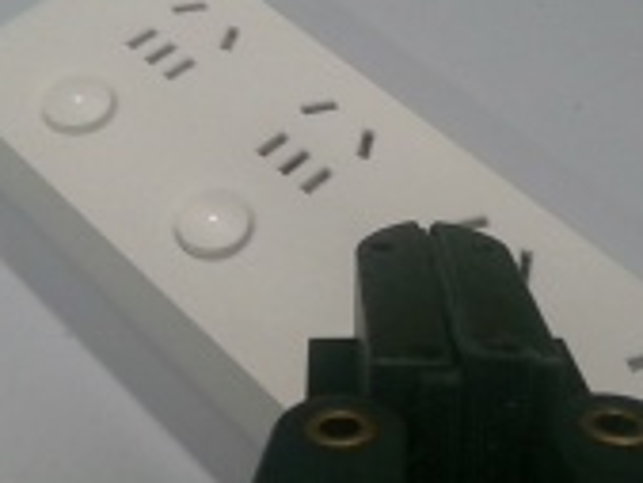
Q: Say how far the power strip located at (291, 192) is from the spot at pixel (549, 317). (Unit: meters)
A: Around 0.055 m, point to point.
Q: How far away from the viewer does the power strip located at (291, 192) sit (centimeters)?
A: 16.4 cm from the camera.
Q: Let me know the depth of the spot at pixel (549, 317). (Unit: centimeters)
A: 15.3 cm or so.
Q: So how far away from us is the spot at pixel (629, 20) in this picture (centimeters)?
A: 24.3 cm from the camera.
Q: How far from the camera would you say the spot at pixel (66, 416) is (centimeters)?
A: Maybe 17.1 cm.
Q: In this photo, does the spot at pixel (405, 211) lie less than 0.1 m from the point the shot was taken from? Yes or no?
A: no
